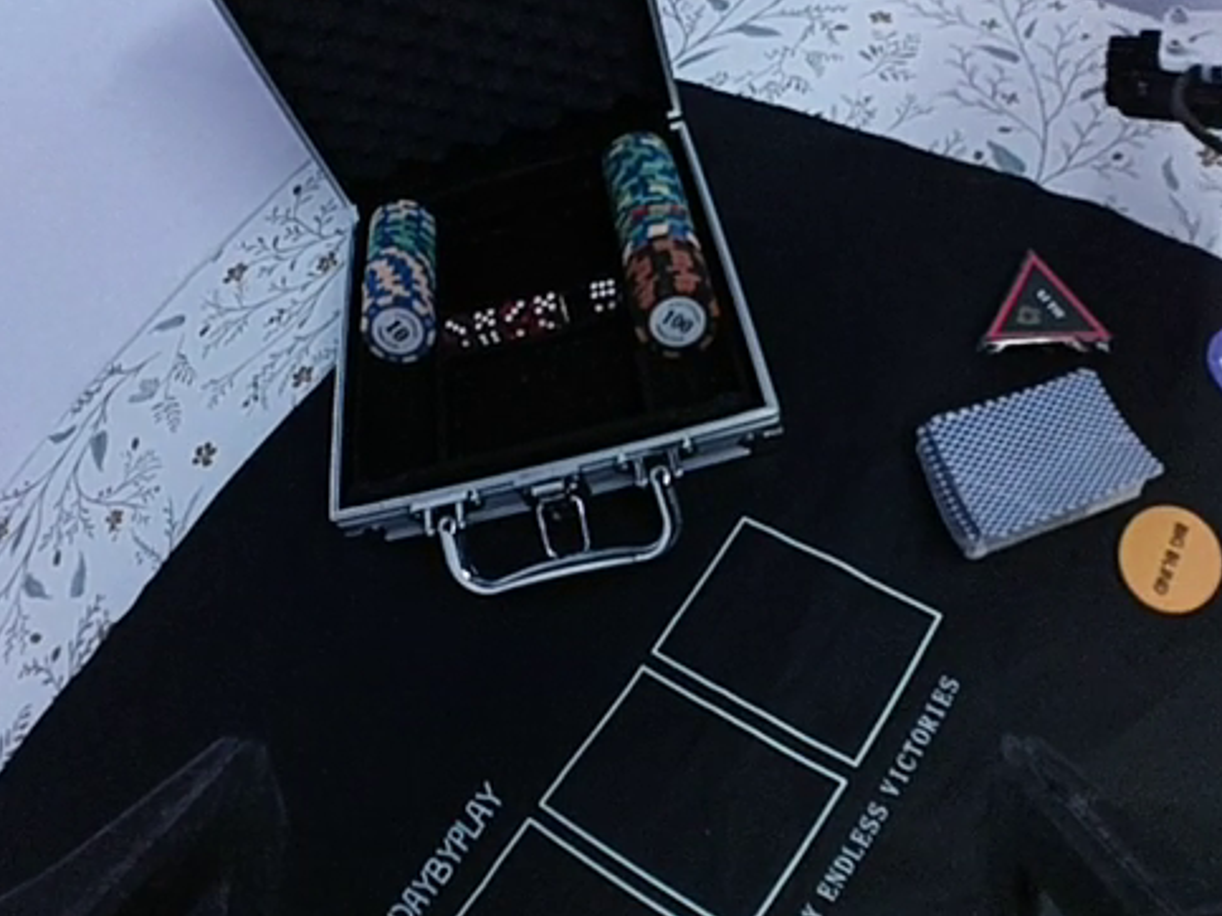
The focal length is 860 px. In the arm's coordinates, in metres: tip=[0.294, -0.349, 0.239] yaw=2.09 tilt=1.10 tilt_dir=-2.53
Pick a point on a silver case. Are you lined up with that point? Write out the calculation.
Silver case: at (651, 461)
Going straight down, the gripper lands at: (744, 880)
Gap right in the image ≈ -0.028 m
Gap up in the image ≈ 0.169 m
Image right, in the arm's axes = (cos(yaw), sin(yaw)) = (cos(2.09), sin(2.09)) = (-0.496, 0.868)
Image up, in the arm's axes = (-sin(yaw), cos(yaw)) = (-0.868, -0.496)
Move = gap right × image right + gap up × image up = -0.028 × (-0.496, 0.868) + 0.169 × (-0.868, -0.496) = (-0.133, -0.108) m
Goal = tip + move = (0.294, -0.349) + (-0.133, -0.108) = (0.161, -0.457) m
Distance to move = √((-0.133)² + (-0.108)²) = 0.171 m
Lined up (within 0.02 m)? 0.171 ≥ 0.02, so no
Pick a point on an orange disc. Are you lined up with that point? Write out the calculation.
Orange disc: at (1170, 555)
Going straight down, the gripper lands at: (744, 880)
Gap right in the image ≈ 0.187 m
Gap up in the image ≈ 0.104 m
Image right, in the arm's axes = (cos(yaw), sin(yaw)) = (cos(2.09), sin(2.09)) = (-0.496, 0.868)
Image up, in the arm's axes = (-sin(yaw), cos(yaw)) = (-0.868, -0.496)
Move = gap right × image right + gap up × image up = 0.187 × (-0.496, 0.868) + 0.104 × (-0.868, -0.496) = (-0.183, 0.111) m
Goal = tip + move = (0.294, -0.349) + (-0.183, 0.111) = (0.111, -0.238) m
Distance to move = √((-0.183)² + 0.111²) = 0.214 m
Lined up (within 0.02 m)? 0.214 ≥ 0.02, so no
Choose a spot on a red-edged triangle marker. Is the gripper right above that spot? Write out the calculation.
Red-edged triangle marker: at (1041, 315)
Going straight down, the gripper lands at: (744, 880)
Gap right in the image ≈ 0.160 m
Gap up in the image ≈ 0.232 m
Image right, in the arm's axes = (cos(yaw), sin(yaw)) = (cos(2.09), sin(2.09)) = (-0.496, 0.868)
Image up, in the arm's axes = (-sin(yaw), cos(yaw)) = (-0.868, -0.496)
Move = gap right × image right + gap up × image up = 0.160 × (-0.496, 0.868) + 0.232 × (-0.868, -0.496) = (-0.281, 0.024) m
Goal = tip + move = (0.294, -0.349) + (-0.281, 0.024) = (0.013, -0.325) m
Distance to move = √((-0.281)² + 0.024²) = 0.282 m
Lined up (within 0.02 m)? 0.282 ≥ 0.02, so no
